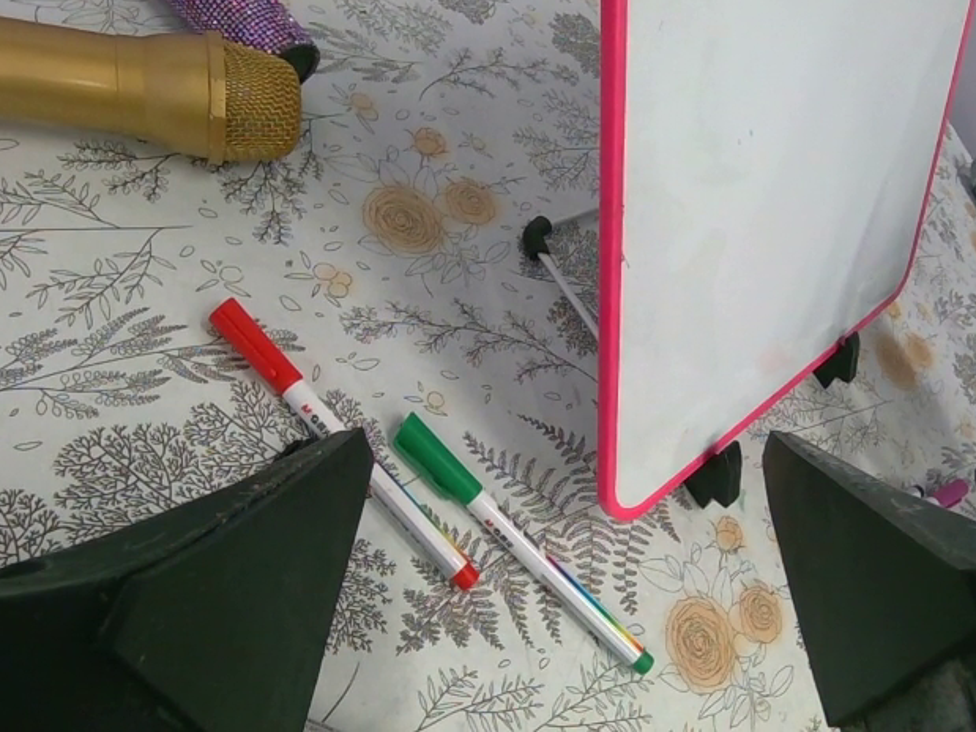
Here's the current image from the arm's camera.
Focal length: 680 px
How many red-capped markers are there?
There is one red-capped marker.
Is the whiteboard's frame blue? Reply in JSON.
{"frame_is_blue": false, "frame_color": "pink"}
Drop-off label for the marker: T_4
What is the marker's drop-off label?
It is T_4.
Robot, how far forward along the tool axis is the green marker @ 514,545 from your fingertips?
approx. 1.4 inches
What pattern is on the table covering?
It has a pattern of line-drawn leaves, branches and flowers.
